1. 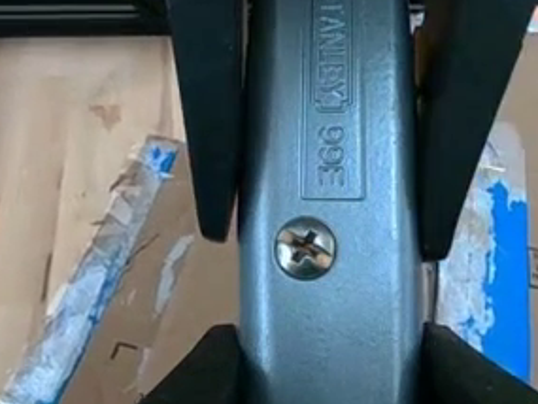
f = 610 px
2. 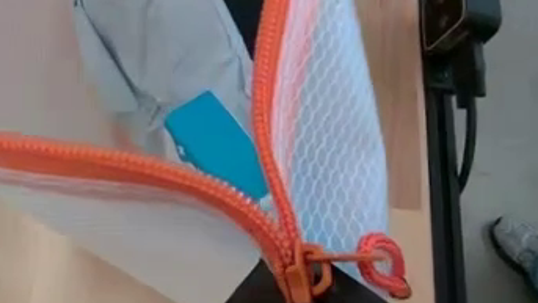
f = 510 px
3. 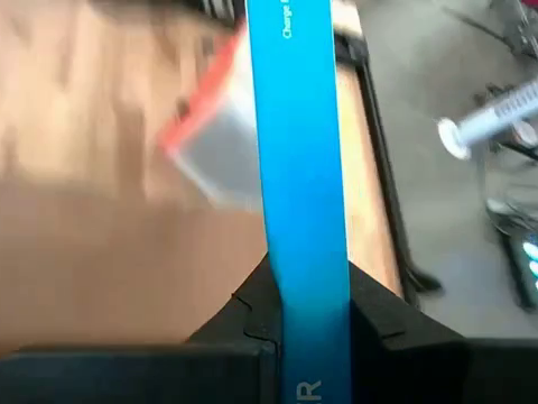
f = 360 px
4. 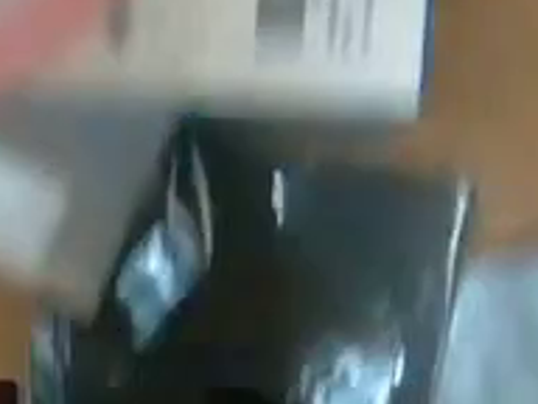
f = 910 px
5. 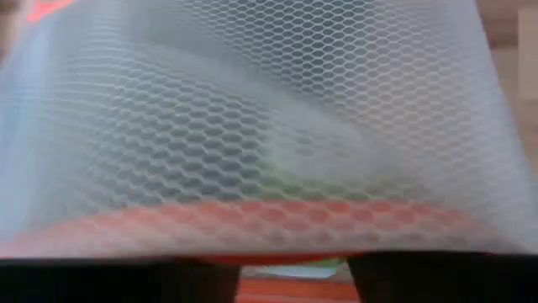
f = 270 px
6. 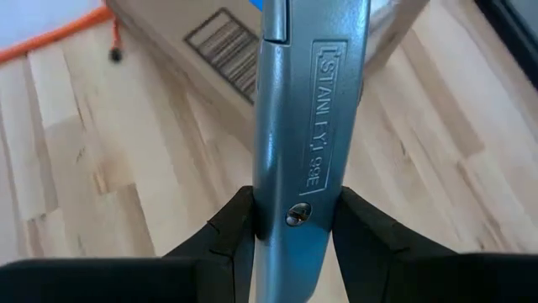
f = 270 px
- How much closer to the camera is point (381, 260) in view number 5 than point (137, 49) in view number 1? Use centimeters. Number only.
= 52.5
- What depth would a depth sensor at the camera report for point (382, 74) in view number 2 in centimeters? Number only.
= 34.9
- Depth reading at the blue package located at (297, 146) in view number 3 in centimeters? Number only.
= 7.5
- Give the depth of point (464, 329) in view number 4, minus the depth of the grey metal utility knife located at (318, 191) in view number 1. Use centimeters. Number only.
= 5.9
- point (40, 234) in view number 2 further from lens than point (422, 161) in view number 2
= no
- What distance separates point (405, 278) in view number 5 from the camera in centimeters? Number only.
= 6.2
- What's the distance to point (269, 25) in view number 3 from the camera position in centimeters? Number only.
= 7.4
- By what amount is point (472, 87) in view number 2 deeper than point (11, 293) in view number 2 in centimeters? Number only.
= 6.5
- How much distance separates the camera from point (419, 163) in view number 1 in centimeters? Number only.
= 10.1
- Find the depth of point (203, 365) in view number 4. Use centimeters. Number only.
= 13.8
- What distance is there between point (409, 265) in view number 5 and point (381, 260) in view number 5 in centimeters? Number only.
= 1.2
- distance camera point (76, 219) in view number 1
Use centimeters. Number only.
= 45.4
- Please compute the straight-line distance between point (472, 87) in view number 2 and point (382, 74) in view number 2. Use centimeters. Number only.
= 5.9
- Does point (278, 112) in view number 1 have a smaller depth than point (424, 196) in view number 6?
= yes
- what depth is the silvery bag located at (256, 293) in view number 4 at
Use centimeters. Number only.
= 14.2
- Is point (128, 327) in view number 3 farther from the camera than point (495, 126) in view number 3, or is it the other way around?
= point (495, 126) in view number 3
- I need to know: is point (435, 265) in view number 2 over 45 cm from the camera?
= no
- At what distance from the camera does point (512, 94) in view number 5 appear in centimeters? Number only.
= 11.3
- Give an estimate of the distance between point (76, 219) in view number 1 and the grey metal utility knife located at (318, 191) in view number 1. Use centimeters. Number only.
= 38.7
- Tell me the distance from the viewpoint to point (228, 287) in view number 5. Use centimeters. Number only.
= 7.6
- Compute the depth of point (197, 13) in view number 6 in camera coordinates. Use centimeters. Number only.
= 19.5
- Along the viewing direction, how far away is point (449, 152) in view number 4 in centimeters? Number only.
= 15.8
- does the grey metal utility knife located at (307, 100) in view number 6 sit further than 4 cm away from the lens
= yes
